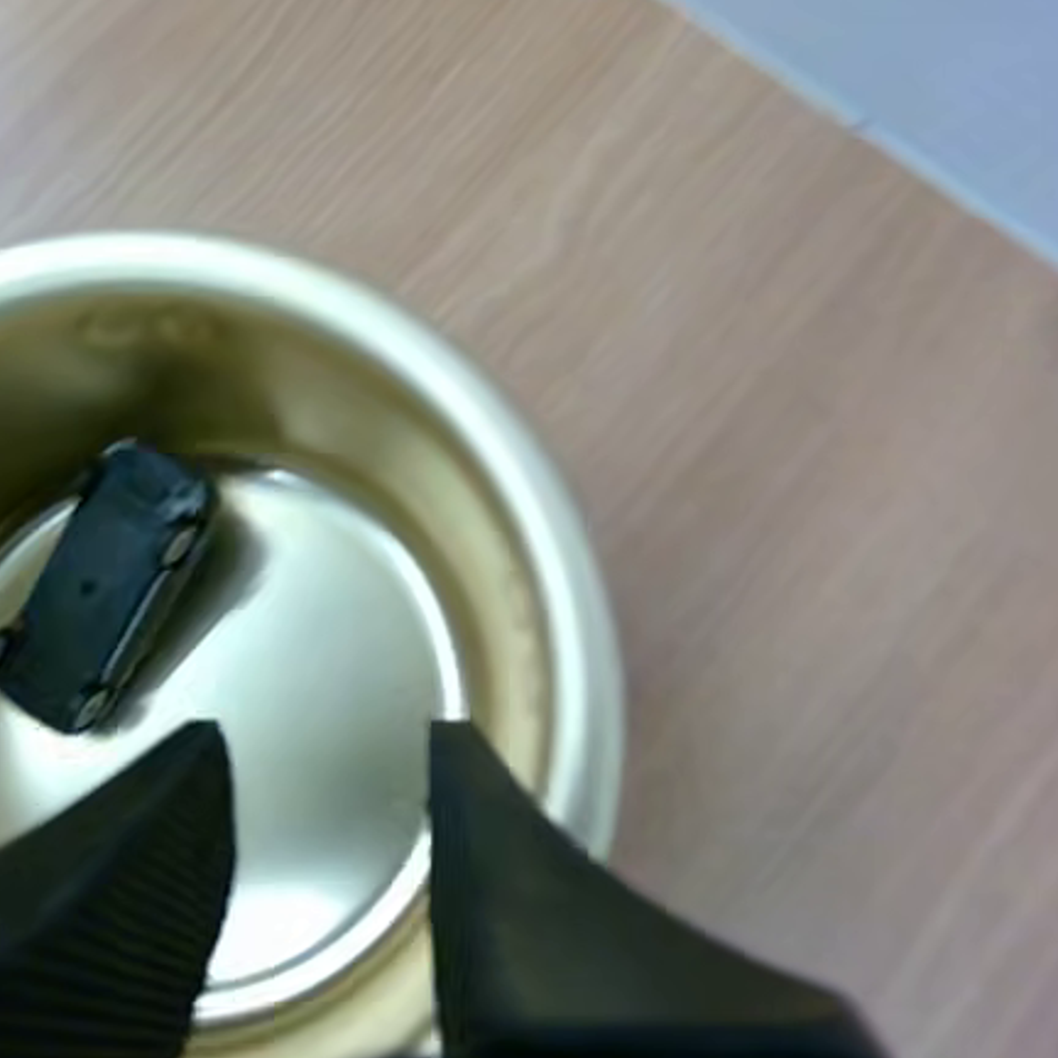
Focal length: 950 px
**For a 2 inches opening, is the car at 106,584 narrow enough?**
yes

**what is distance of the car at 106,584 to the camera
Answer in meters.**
approximately 0.199 meters

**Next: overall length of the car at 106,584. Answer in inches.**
approximately 2.4 inches

